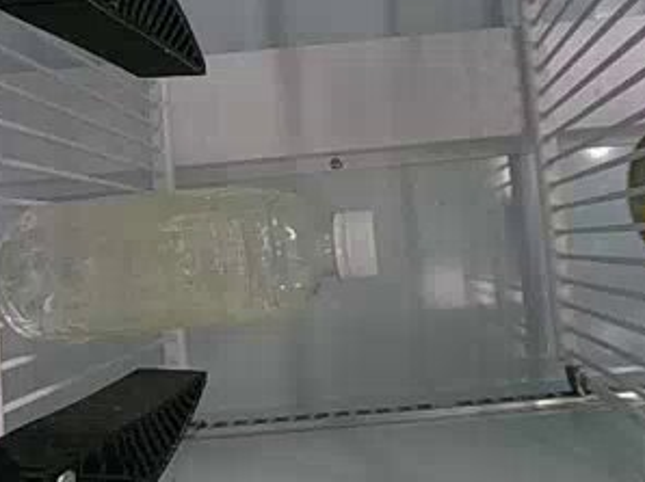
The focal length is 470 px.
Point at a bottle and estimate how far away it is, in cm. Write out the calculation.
Pixel: (137, 264)
Endpoints: (178, 196), (191, 325)
Size in pixels = √((191 − 178)² + (325 − 196)²) = 130 px
True size ≈ 5.4 cm
Distance from the camera = focal length × true size ÷ size in pixels = 470 × 5.4 ÷ 130 = 19.5 cm
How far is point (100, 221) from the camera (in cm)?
19.1
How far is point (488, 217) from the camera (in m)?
0.37
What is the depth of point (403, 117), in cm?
35.1
